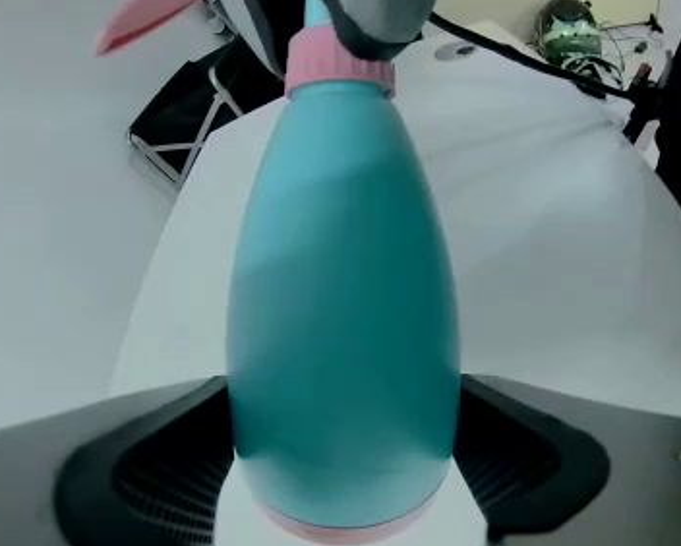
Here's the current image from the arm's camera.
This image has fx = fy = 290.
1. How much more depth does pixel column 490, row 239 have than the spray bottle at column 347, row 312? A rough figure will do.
~16 centimeters.
